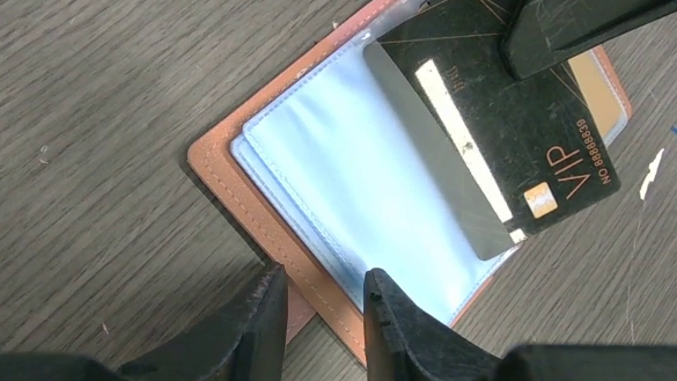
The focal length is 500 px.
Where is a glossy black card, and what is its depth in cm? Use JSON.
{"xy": [516, 124], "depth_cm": 16.0}
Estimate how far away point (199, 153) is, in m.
0.14
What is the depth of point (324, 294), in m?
0.15
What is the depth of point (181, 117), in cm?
14.0
